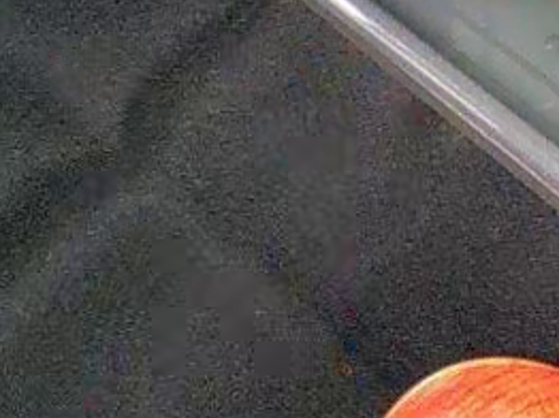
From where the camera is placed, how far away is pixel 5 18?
0.239 m

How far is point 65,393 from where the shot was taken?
21.0cm

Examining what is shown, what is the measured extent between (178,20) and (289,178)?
0.177 feet

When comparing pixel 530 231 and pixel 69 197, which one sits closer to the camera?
pixel 530 231

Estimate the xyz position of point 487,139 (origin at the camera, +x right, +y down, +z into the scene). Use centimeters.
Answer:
(5.0, -1.7, 19.7)

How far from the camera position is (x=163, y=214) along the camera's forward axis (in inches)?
8.53

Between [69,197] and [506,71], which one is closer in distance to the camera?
[506,71]

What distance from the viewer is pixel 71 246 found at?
21.9cm

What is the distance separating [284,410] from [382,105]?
79mm

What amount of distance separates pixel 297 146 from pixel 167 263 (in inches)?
1.70

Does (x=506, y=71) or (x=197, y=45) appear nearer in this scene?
(x=506, y=71)

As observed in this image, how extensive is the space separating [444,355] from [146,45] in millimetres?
112

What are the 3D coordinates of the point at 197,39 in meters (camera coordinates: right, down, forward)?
(-0.021, -0.045, 0.227)

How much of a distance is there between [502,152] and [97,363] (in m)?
0.109

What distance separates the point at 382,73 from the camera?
0.705ft

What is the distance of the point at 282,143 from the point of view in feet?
0.707

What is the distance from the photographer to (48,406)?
8.28 inches

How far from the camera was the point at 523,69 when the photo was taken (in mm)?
198

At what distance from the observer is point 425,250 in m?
0.201

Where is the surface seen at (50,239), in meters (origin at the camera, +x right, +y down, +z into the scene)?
(-0.056, 0.008, 0.221)

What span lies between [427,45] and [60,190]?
99 mm
